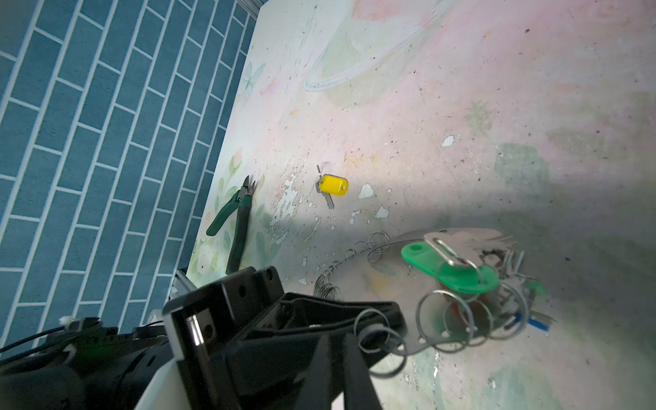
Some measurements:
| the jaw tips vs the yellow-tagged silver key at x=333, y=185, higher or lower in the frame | lower |
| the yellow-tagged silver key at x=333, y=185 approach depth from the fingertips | 9 inches |
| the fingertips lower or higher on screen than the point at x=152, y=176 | lower |
